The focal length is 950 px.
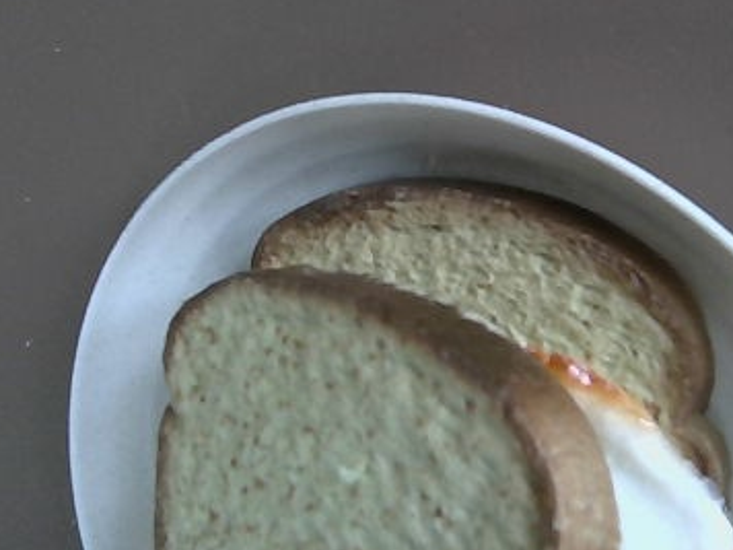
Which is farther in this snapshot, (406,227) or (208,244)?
(208,244)

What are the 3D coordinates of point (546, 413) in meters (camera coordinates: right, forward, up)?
(0.027, 0.140, -0.020)

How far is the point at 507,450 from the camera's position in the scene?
0.140m

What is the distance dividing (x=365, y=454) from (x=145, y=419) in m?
0.112

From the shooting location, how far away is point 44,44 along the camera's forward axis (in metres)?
0.269

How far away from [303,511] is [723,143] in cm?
10.5

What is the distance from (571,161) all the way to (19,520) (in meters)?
0.236

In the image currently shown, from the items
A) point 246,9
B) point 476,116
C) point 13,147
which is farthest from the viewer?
point 13,147

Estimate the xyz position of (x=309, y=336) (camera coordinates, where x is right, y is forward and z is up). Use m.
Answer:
(-0.010, 0.169, -0.011)

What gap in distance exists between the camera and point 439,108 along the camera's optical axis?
0.583 ft

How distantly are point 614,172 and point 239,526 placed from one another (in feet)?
0.324

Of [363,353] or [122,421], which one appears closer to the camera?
[363,353]

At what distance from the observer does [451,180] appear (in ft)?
0.638

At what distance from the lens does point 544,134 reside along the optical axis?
16.9cm

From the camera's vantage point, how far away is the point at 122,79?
25.6cm

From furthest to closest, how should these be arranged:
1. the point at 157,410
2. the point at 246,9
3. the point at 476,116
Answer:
the point at 157,410 → the point at 246,9 → the point at 476,116

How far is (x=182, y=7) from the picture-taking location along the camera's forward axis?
24.0 cm

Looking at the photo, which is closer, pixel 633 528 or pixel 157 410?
pixel 633 528

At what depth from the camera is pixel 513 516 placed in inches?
5.51

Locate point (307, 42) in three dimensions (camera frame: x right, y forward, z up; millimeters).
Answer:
(-14, 223, 55)

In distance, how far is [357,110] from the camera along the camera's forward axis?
188 millimetres

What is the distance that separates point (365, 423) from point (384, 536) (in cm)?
1.9

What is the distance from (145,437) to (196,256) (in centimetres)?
5.5
